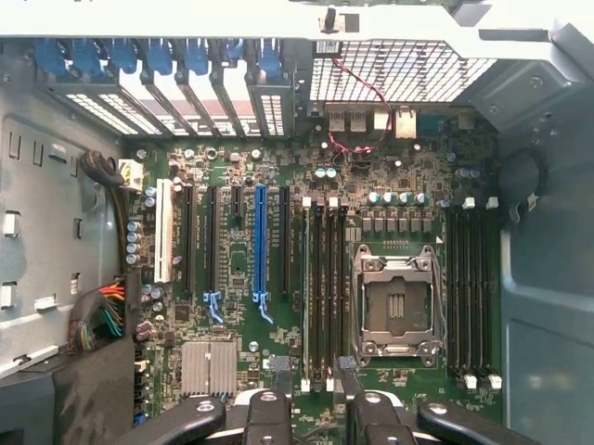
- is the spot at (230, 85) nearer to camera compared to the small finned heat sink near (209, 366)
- Yes.
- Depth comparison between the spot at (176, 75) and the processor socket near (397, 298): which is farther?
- The processor socket near (397, 298).
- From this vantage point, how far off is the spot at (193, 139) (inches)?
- 12.6 inches.
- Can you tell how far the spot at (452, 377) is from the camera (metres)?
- 0.309 metres.
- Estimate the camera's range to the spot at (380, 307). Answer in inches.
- 12.2 inches.
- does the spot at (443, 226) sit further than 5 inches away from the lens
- Yes.
